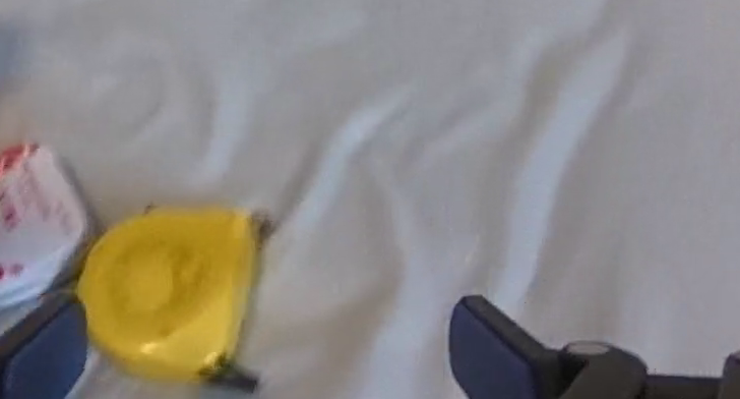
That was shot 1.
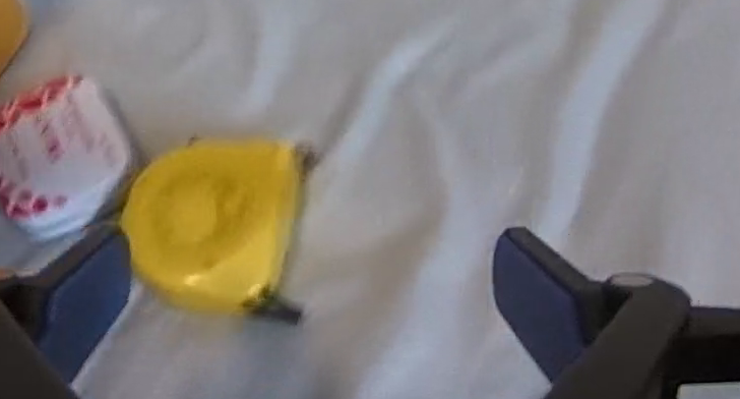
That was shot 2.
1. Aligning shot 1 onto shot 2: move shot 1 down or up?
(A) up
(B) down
(A)
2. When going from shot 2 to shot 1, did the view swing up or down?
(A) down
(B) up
(B)
